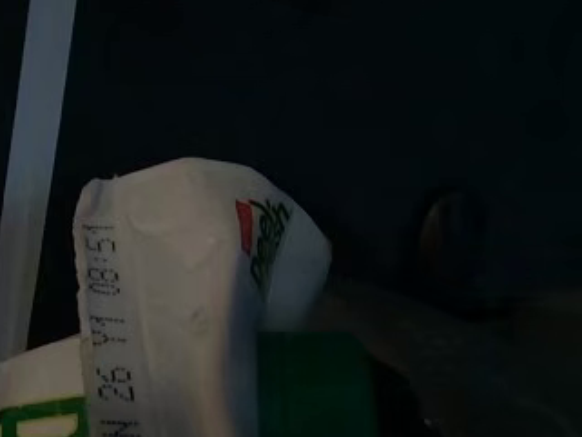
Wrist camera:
From the viewpoint of this photo, the surface at x=84, y=100 is 0.575 m away.
In terms of distance to the camera, between the surface at x=330, y=133 and the surface at x=22, y=274 the larger belongs to the surface at x=330, y=133.
The distance separating the surface at x=133, y=71 and the surface at x=126, y=37 is roughly 0.026 m.
The distance from the camera to the surface at x=133, y=71 is 0.586 m.
